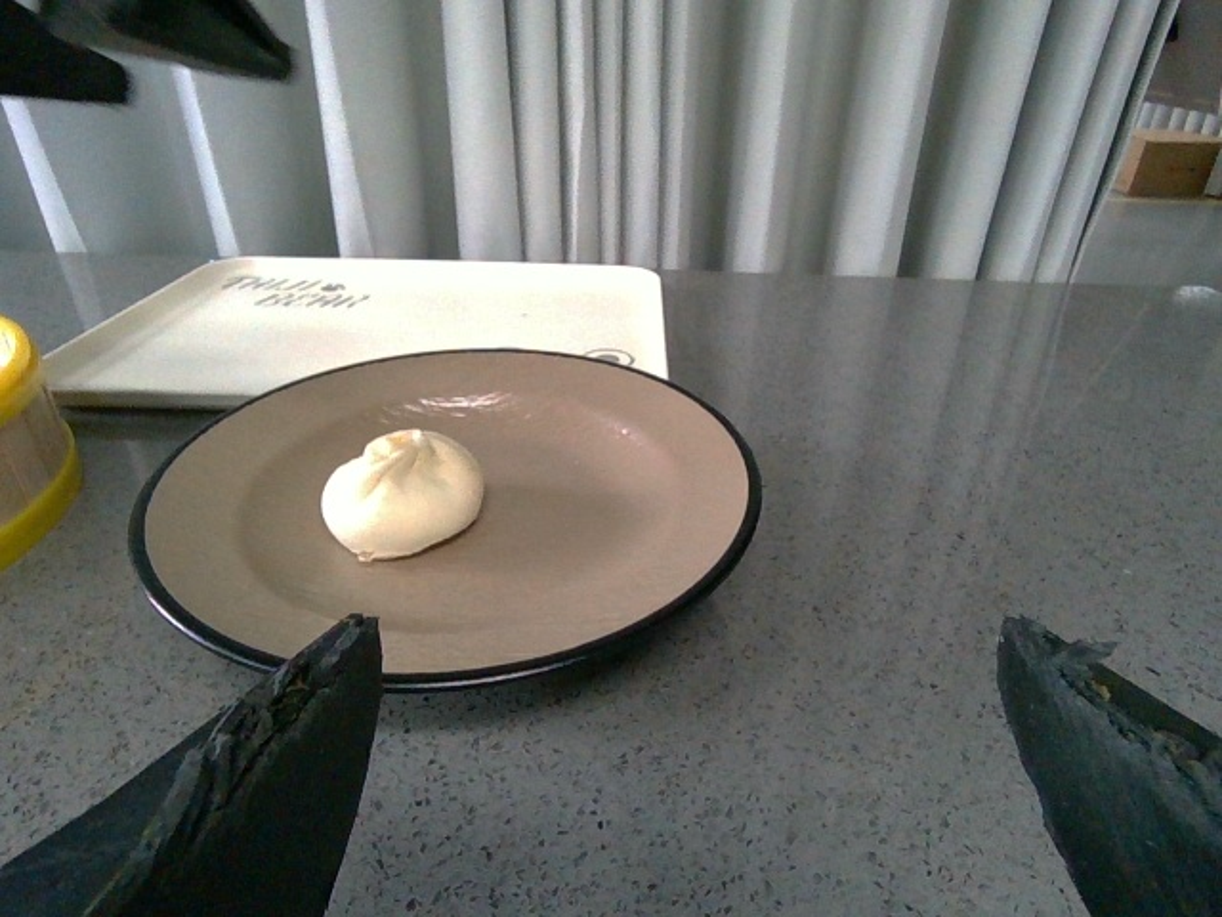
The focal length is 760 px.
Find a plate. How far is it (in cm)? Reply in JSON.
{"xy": [621, 488], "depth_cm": 32.3}
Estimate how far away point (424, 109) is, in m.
0.668
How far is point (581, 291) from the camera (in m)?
0.631
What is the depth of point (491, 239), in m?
0.698
